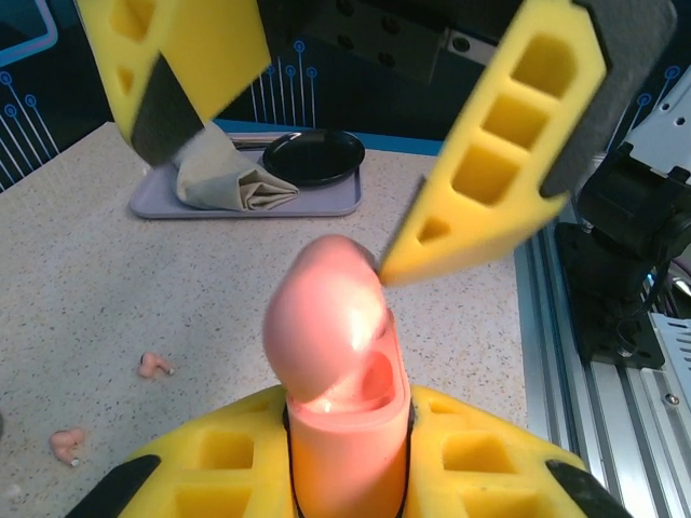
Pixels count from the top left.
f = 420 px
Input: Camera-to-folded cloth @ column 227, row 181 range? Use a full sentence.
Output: In this image, the depth of the folded cloth @ column 227, row 181 is roughly 51.4 cm.
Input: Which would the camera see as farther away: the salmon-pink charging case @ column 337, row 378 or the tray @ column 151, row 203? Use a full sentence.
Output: Comparing the salmon-pink charging case @ column 337, row 378 with the tray @ column 151, row 203, the object at greater depth is the tray.
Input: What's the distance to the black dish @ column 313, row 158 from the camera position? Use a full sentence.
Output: The estimated depth of the black dish @ column 313, row 158 from the camera is 62.3 cm.
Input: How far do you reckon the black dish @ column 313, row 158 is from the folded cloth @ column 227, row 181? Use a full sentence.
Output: The Euclidean distance from the black dish @ column 313, row 158 to the folded cloth @ column 227, row 181 measures 15.6 cm.
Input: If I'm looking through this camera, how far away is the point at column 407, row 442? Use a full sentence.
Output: From the look of it, the point at column 407, row 442 is 6.9 cm from the camera.
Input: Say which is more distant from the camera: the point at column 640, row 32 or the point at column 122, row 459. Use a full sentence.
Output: Of the point at column 640, row 32 and the point at column 122, row 459, the one farther from the camera is the point at column 122, row 459.
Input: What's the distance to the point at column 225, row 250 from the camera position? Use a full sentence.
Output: In camera coordinates, the point at column 225, row 250 has a depth of 49.8 cm.
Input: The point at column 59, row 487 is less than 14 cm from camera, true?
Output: no
